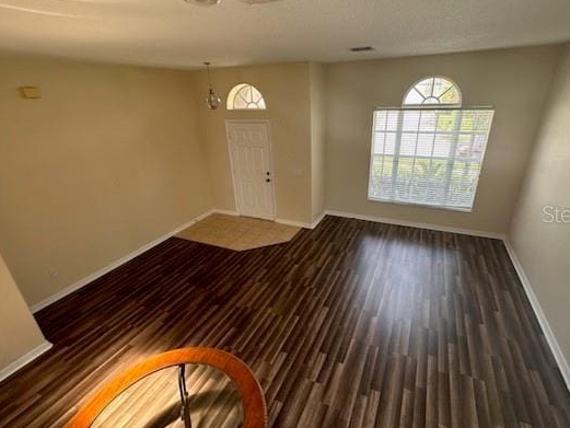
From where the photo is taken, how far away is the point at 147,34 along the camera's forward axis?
7.28 ft

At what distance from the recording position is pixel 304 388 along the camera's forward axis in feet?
7.87

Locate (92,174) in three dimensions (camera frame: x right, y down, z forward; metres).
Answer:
(-2.65, -0.55, 3.95)

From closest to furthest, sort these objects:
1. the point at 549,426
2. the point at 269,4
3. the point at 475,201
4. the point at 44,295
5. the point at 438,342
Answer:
the point at 269,4
the point at 549,426
the point at 438,342
the point at 44,295
the point at 475,201

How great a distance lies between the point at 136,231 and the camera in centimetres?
465

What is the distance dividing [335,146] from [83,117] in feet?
12.7

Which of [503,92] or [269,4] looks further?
[503,92]

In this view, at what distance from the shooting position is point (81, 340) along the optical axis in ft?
10.1

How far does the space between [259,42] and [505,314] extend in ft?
12.9

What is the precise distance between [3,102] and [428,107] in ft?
17.8

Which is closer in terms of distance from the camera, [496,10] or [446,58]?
[496,10]

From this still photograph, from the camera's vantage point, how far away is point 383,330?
116 inches

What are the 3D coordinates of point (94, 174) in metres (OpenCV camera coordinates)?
(-2.64, -0.55, 3.97)

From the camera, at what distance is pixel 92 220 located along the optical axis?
13.2 ft

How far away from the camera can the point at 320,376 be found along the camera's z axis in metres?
2.50

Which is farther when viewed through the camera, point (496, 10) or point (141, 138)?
point (141, 138)

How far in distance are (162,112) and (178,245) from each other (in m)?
2.30

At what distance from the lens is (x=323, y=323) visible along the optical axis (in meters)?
3.08

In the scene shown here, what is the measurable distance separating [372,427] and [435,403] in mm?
581

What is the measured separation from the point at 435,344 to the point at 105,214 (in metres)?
4.57

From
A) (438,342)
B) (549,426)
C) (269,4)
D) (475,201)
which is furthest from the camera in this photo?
(475,201)

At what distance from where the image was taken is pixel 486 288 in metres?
3.46

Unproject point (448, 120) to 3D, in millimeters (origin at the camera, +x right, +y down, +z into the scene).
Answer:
(2582, -1471, 4278)
